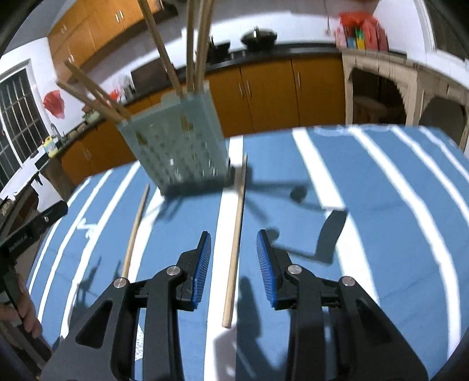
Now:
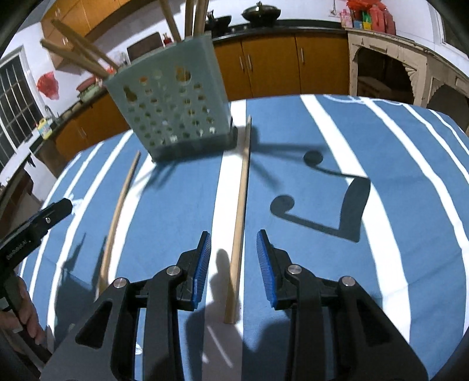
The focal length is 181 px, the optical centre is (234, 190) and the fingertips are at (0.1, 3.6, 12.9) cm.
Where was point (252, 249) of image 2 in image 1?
[247, 265]
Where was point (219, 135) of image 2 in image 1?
[218, 176]
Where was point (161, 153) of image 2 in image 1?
[169, 189]
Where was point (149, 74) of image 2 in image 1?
[158, 123]
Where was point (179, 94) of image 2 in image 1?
[184, 141]
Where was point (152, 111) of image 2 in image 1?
[161, 154]
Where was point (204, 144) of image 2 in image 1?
[205, 182]
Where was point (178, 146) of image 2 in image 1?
[184, 184]
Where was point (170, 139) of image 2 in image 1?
[176, 177]
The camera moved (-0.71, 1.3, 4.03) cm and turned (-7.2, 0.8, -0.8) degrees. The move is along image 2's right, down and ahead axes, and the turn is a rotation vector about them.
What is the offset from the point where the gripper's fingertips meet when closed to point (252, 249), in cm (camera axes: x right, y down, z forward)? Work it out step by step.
Same point in image 1: (247, 265)
Lens distortion: small
Corrected for the turn = (247, 265) rotated by (7.2, -0.8, 0.8) degrees = (243, 240)
Parallax in x = 243 − 252 = -9 px, too small to triangulate
Depth ≈ 13.5 cm
Right of the camera ≈ 1.4 cm
Down from the camera ≈ 4.6 cm
Offset = (right, down, depth) − fingertips = (1.4, 4.6, 13.5) − (0.1, 3.6, 12.9) = (1.3, 1.0, 0.6) cm
Between the fingers? maybe
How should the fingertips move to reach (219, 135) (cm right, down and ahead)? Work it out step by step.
Same point in image 1: (218, 176)
Lens distortion: too large to triangulate
Depth ≈ 21.2 cm
Right of the camera ≈ -1.8 cm
Down from the camera ≈ -6.6 cm
Offset = (right, down, depth) − fingertips = (-1.8, -6.6, 21.2) − (0.1, 3.6, 12.9) = (-1.9, -10.2, 8.3) cm
Between the fingers? no
